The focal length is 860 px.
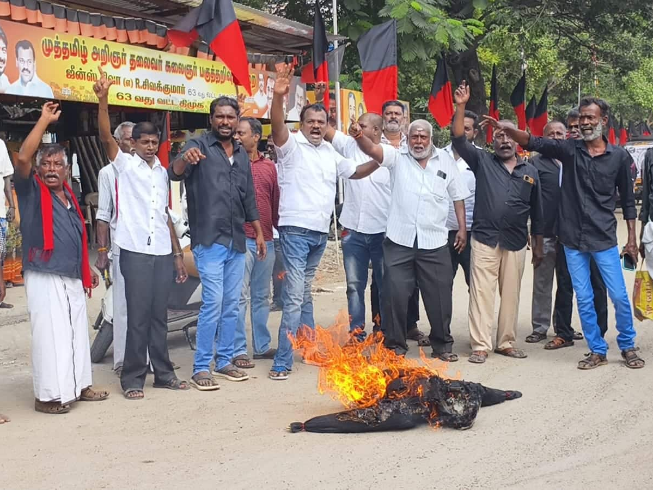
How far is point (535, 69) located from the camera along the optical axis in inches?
1186

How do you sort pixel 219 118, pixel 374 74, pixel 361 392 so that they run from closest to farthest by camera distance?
pixel 361 392 < pixel 219 118 < pixel 374 74

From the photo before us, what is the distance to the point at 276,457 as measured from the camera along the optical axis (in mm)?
4864

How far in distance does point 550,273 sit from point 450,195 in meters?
1.50

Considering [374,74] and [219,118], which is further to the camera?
[374,74]

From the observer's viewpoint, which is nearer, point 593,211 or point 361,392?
point 361,392

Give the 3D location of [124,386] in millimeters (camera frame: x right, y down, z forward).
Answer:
(-1492, 1048, 6380)

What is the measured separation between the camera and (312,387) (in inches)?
257

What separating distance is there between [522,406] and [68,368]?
10.3 ft

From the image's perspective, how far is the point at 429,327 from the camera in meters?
8.90

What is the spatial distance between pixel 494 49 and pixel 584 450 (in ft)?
73.5

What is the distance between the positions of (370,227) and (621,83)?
1904cm

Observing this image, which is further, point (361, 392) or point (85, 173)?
point (85, 173)

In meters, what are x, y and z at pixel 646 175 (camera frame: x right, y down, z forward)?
(2.73, -0.59, 7.34)

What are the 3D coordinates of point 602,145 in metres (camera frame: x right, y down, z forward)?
(2.31, -0.83, 7.20)

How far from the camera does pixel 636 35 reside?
25065 millimetres

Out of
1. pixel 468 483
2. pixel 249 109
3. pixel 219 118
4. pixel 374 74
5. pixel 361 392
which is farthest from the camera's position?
pixel 249 109

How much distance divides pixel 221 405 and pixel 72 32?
258 inches

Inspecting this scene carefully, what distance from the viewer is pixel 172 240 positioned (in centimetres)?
665

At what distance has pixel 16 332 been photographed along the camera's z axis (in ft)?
28.9

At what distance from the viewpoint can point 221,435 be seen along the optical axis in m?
5.33

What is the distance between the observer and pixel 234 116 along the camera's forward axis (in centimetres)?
657

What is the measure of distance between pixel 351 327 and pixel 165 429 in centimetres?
267
